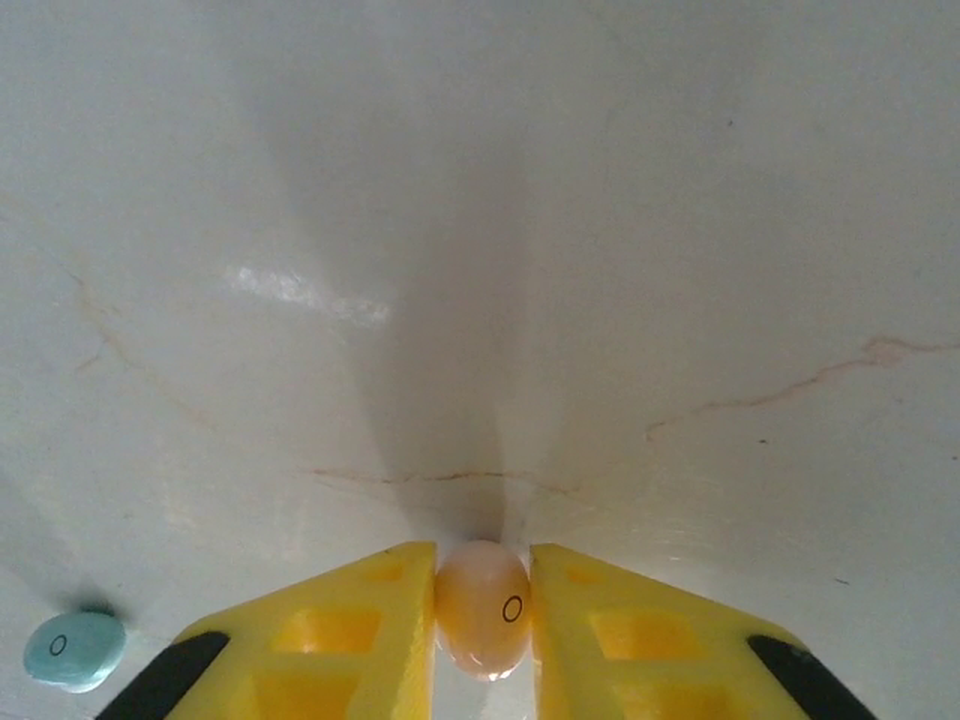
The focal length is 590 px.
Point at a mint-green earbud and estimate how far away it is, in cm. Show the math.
Position in the image: (72, 650)
Edges: (34, 634), (119, 662)
Size in pixels = √((119 − 34)² + (662 − 634)²) = 89 px
Real size ≈ 2.0 cm
Distance from the camera = focal length × real size ÷ size in pixels = 590 × 2.0 ÷ 89 = 13.3 cm
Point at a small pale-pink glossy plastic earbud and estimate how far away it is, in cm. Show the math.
Position in the image: (485, 600)
Edges: (483, 540), (483, 680)
Size in pixels = 680 − 540 = 140 px
Real size ≈ 2.0 cm
Distance from the camera = focal length × real size ÷ size in pixels = 590 × 2.0 ÷ 140 = 8.4 cm
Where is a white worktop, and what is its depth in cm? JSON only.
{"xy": [632, 225], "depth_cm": 6.6}
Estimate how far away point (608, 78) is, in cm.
5.9
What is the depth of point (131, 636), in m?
0.140
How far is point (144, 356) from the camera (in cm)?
9.1
